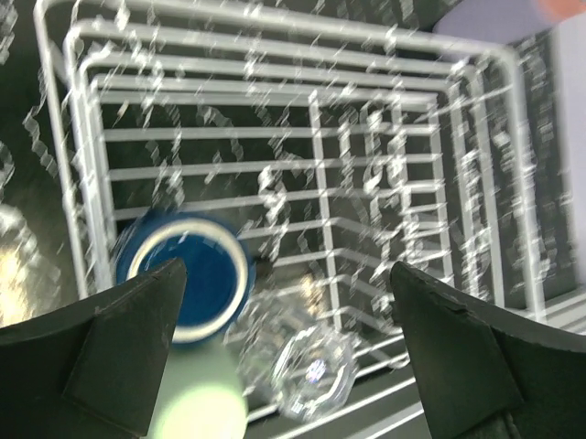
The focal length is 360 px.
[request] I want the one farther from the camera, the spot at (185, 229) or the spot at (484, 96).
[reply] the spot at (484, 96)
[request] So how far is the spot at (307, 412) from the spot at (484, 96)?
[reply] 19.5 in
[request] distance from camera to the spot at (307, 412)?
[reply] 9.7 in
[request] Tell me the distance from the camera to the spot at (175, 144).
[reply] 12.3 in
